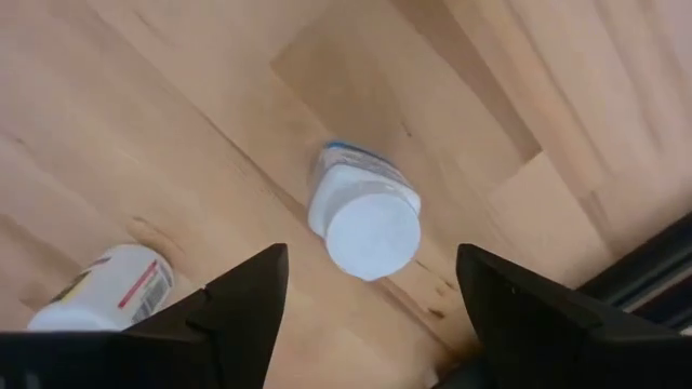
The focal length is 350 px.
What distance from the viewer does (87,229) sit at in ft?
0.714

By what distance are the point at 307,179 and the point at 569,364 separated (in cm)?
17.3

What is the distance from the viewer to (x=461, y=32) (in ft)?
0.644

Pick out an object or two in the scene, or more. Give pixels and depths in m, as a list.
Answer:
- white-capped white bottle [363, 219]: 0.136 m

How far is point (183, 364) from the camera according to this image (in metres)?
0.049

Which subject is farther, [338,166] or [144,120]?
[144,120]

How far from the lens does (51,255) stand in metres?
0.222

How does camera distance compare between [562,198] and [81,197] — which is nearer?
[81,197]

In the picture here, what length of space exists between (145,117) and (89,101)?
30mm

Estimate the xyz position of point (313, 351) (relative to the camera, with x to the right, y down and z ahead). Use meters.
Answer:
(-0.022, 0.118, 0.267)

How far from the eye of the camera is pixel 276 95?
0.655 ft

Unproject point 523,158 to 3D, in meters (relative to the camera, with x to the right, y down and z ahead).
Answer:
(0.118, -0.025, 0.226)

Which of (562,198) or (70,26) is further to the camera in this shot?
(562,198)

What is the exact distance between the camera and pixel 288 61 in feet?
0.636

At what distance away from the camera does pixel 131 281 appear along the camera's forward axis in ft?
0.650

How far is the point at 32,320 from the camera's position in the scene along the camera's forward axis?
16.3 centimetres

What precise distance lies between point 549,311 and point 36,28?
0.821ft

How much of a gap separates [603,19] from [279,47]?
7.34 inches
